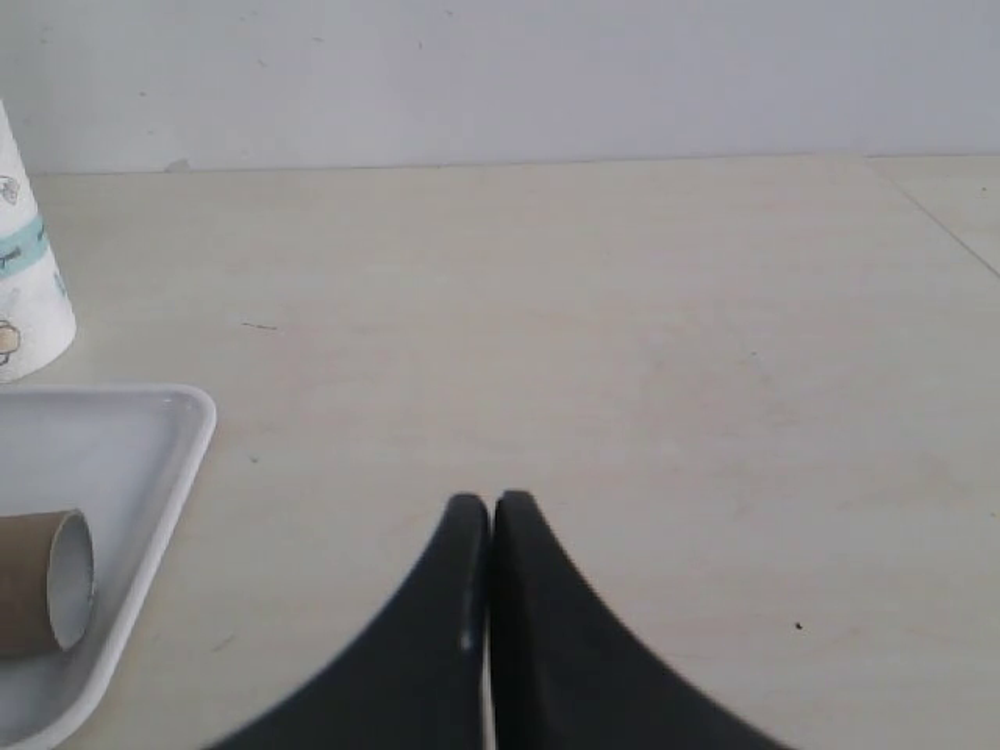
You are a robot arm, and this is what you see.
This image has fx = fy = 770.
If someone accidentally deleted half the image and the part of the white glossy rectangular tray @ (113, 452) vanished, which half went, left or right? Left.
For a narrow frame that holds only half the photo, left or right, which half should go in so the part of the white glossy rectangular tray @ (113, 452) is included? Left.
